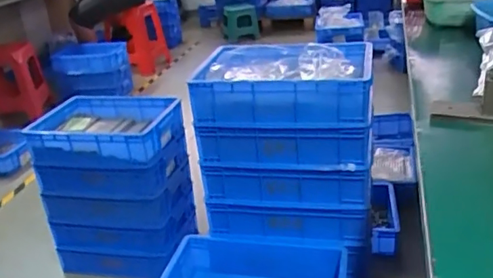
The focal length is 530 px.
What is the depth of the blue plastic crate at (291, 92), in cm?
127.0
